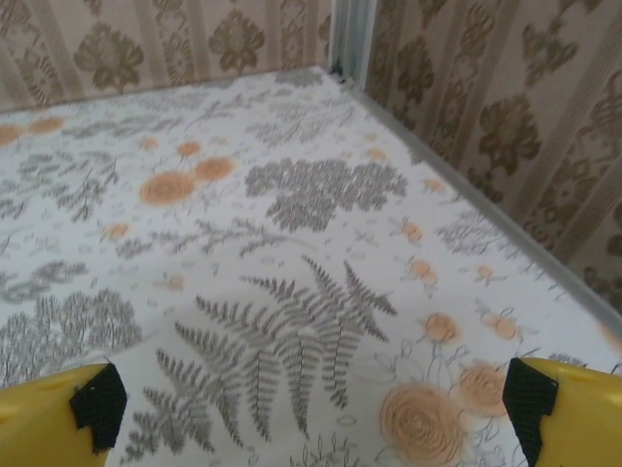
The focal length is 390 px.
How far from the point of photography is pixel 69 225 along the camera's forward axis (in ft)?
0.89

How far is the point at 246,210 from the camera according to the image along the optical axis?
11.40 inches

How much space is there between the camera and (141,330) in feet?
0.71

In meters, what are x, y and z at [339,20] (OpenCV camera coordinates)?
(0.035, -0.263, 0.477)

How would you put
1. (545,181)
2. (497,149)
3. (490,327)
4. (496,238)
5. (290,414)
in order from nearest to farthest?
(290,414) < (490,327) < (496,238) < (545,181) < (497,149)

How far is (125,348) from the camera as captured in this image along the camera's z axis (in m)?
0.21

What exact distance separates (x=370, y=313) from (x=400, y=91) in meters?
0.32

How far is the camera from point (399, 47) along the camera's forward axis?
43.9cm

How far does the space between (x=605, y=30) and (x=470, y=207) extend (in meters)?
0.14

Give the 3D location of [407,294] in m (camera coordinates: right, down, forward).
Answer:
(0.059, 0.038, 0.241)

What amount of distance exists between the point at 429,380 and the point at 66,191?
0.29 metres

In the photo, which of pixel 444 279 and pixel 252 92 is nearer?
pixel 444 279

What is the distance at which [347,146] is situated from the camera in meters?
0.35

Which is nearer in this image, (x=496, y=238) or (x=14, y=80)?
(x=496, y=238)

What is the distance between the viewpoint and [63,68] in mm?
397

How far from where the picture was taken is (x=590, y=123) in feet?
0.88

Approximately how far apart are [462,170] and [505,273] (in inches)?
6.83

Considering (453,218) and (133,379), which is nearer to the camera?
(133,379)

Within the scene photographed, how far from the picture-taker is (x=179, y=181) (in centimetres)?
31.0

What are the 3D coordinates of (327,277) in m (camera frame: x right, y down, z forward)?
(0.010, 0.028, 0.247)

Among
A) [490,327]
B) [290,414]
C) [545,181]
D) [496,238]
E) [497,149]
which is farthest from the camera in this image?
[497,149]

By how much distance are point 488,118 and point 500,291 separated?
0.18m

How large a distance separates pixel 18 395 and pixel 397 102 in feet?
1.54
